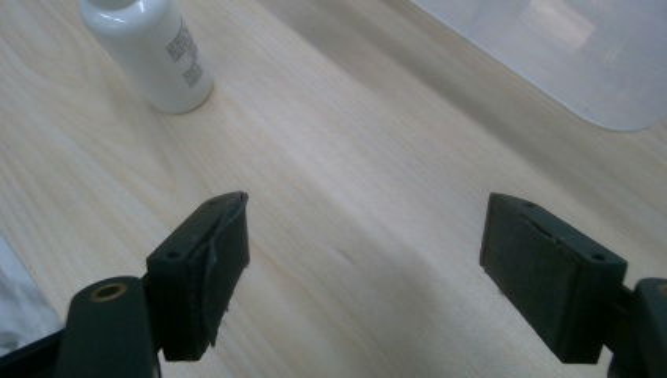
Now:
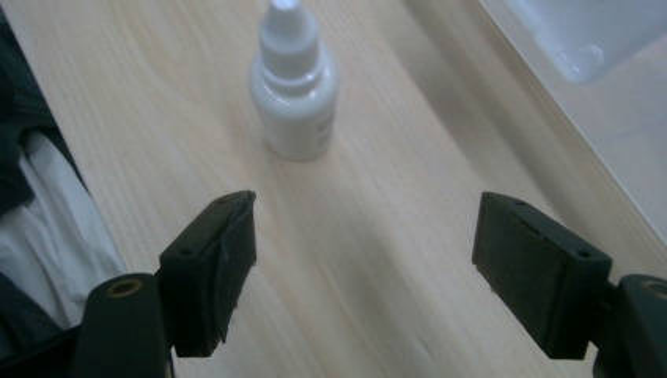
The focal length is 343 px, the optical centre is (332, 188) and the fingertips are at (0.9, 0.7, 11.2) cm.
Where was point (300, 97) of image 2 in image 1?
[130, 8]
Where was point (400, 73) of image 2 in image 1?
[269, 18]
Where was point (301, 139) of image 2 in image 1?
[161, 74]
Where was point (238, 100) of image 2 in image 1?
[118, 76]
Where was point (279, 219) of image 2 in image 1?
[172, 170]
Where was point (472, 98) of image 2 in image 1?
[344, 23]
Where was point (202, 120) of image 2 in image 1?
[84, 101]
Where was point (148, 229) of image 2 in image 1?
[39, 212]
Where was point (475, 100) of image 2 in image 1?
[347, 24]
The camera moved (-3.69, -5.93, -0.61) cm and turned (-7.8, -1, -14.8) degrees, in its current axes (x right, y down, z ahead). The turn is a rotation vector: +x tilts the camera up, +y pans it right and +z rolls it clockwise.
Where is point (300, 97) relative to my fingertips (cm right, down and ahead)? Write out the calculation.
Match in image 1: (130, 8)
Lens distortion: small
Corrected for the turn = (130, 8) rotated by (7.8, 1, 14.8) degrees = (182, -105)
Shift in y = -105 − 97 = -202 px
Pixels from centre = -105 − 188 = -293 px
Depth = (focal length × move down − pixels from centre × move ahead) ÷ shift = (343 × (-5.93) − (-293) × (-0.61)) ÷ (-202) = (-2033.99 − 178.73) ÷ (-202) = -2212.72 ÷ (-202) = 11.0 cm
Right of the camera = (x − centre x) × depth ÷ focal length = (300 − 332) × 11.0 ÷ 343 = -1.0 cm
Down from the camera = (y − centre y) × depth ÷ focal length = (97 − 188) × 11.0 ÷ 343 = -2.9 cm
From the fingertips = (right, down, depth) − fingertips = (-1.0, -2.9, 11.0) − (0.9, 0.7, 11.2) = (-1.9, -3.6, -0.2) cm
Would closing now pinch that exact spot? no
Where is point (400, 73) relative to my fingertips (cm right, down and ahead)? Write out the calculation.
Match in image 1: (269, 18)
Lens distortion: small
Corrected for the turn = (269, 18) rotated by (7.8, 1, 14.8) degrees = (326, -55)
Shift in y = -55 − 73 = -128 px
Pixels from centre = -55 − 188 = -243 px
Depth = (focal length × move down − pixels from centre × move ahead) ÷ shift = (343 × (-5.93) − (-243) × (-0.61)) ÷ (-128) = (-2033.99 − 148.23) ÷ (-128) = -2182.22 ÷ (-128) = 17.0 cm
Right of the camera = (x − centre x) × depth ÷ focal length = (400 − 332) × 17.0 ÷ 343 = 3.4 cm
Down from the camera = (y − centre y) × depth ÷ focal length = (73 − 188) × 17.0 ÷ 343 = -5.7 cm
From the fingertips = (right, down, depth) − fingertips = (3.4, -5.7, 17.0) − (0.9, 0.7, 11.2) = (2.5, -6.4, 5.8) cm
Would closing now pinch that exact spot? no
